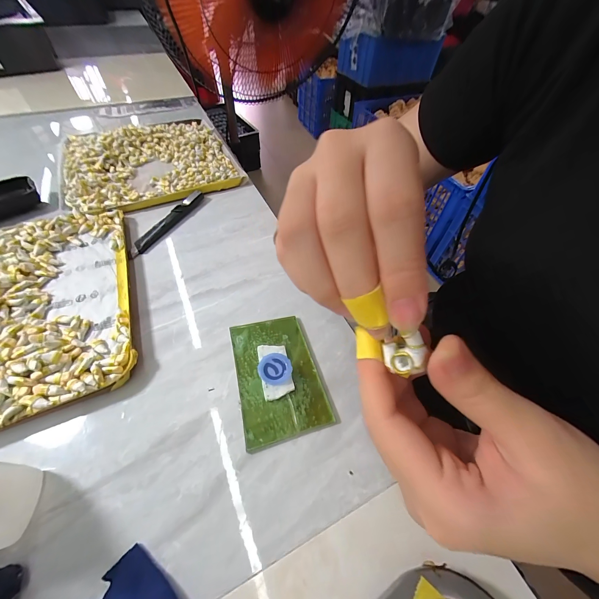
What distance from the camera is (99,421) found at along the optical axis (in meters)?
0.202

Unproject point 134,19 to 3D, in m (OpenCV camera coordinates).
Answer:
(-0.561, -0.954, 0.900)

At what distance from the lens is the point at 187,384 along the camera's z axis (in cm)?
21.9

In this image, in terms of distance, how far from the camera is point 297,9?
618 millimetres

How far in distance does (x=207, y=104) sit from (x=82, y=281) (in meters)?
1.897

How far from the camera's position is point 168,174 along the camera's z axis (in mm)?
395

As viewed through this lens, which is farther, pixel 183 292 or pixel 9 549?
pixel 183 292

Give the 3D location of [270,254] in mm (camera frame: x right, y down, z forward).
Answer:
(-35, -54, 319)

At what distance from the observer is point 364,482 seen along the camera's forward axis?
0.184m

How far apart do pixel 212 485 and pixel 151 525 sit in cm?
4.0

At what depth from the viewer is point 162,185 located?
0.380 meters

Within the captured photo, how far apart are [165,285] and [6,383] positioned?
0.447ft

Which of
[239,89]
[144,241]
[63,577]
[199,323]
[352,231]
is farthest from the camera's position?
[239,89]

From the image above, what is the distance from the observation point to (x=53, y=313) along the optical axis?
253 mm

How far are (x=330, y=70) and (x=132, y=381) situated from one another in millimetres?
2428

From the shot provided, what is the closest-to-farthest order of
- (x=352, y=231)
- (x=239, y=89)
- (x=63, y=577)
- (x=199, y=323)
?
(x=352, y=231) → (x=63, y=577) → (x=199, y=323) → (x=239, y=89)

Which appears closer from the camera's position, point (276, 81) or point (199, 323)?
point (199, 323)

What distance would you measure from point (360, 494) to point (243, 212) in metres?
0.330

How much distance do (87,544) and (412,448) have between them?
0.203 m

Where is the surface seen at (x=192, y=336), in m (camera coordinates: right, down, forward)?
(-0.099, 0.035, 0.246)

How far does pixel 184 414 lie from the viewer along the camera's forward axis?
206mm

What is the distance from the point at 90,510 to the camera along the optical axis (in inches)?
6.69

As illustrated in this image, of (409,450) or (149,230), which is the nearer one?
(409,450)
